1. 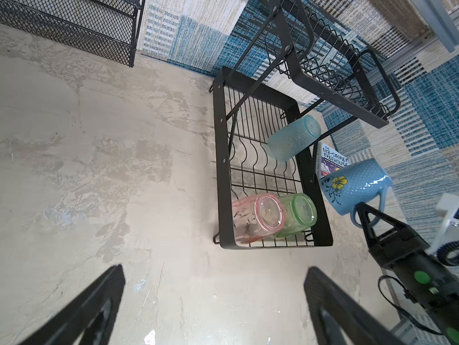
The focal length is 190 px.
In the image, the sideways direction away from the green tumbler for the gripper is left.
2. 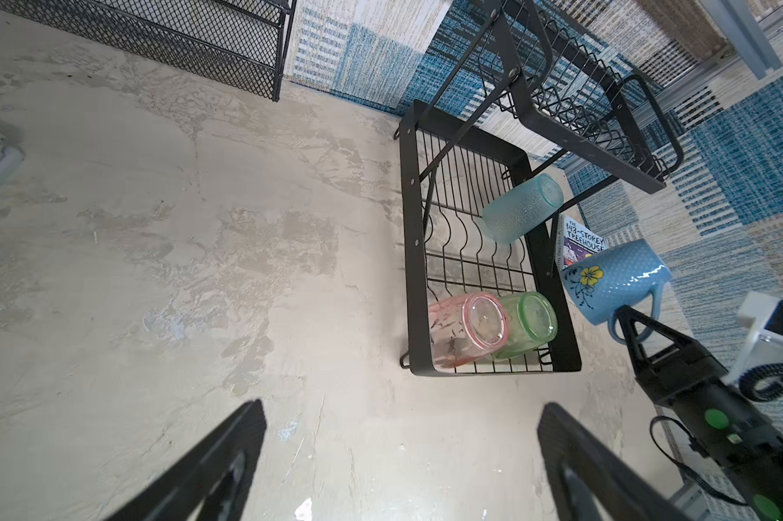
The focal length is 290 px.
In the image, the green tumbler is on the right.
